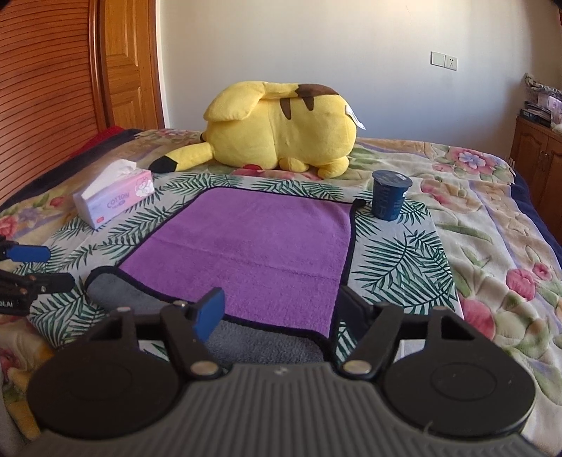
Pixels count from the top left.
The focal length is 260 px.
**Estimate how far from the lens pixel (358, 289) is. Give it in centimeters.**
Close to 28.5 cm.

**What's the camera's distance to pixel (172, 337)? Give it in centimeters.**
Estimated at 6.8 cm.

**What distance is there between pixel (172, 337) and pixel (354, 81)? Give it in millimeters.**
Looks like 1612 mm.

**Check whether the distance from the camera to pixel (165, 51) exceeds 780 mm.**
yes

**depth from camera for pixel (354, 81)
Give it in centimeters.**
Around 131.4 cm.

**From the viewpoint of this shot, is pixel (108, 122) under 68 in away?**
yes

